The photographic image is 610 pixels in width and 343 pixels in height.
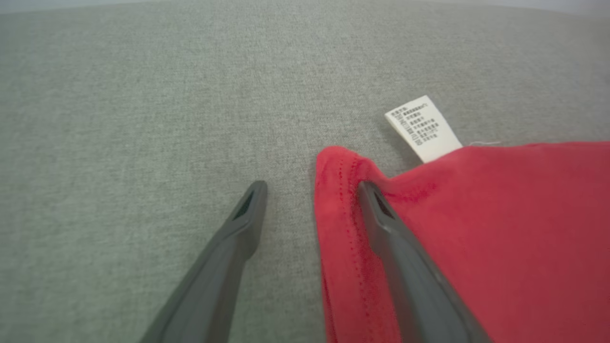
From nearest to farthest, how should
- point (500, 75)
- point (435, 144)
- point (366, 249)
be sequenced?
point (366, 249), point (435, 144), point (500, 75)

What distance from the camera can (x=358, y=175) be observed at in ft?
0.355

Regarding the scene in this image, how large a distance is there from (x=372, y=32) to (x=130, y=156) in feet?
0.577

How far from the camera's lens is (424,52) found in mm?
161

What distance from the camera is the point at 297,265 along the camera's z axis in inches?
3.45

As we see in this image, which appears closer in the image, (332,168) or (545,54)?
(332,168)

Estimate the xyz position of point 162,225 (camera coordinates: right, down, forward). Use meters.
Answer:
(-0.056, 0.018, 0.089)

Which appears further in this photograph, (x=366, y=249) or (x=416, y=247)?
(x=366, y=249)

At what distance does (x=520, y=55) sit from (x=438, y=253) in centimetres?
19.5

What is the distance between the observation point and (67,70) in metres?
0.121

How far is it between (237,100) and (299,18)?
0.096 metres

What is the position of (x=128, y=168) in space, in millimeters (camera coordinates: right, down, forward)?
(-77, -5, 98)

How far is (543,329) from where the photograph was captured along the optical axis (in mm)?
87

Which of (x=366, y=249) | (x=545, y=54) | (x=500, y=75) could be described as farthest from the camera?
(x=545, y=54)

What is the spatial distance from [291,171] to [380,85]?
0.262 ft

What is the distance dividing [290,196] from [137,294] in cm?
6.6

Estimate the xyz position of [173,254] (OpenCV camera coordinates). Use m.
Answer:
(-0.050, 0.028, 0.085)

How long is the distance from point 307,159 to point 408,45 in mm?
127

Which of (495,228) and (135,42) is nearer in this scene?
(495,228)

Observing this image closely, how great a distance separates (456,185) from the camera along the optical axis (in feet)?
0.366

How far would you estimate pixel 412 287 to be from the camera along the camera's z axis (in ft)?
0.212

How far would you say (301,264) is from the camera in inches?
3.47

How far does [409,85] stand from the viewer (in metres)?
0.140
